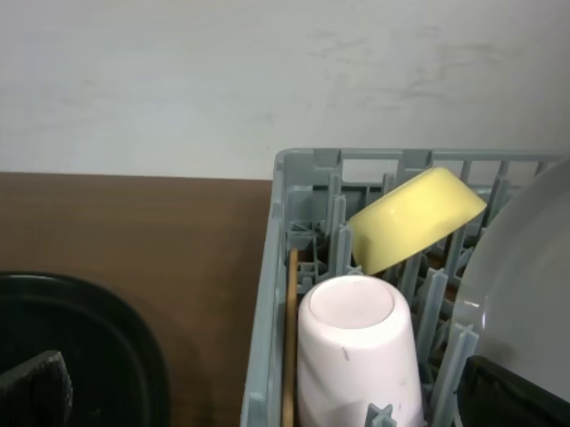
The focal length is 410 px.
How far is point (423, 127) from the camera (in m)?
0.57
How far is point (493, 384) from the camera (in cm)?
8.1
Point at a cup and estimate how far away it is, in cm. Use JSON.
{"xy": [356, 358], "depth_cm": 19.9}
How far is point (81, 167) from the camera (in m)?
0.67
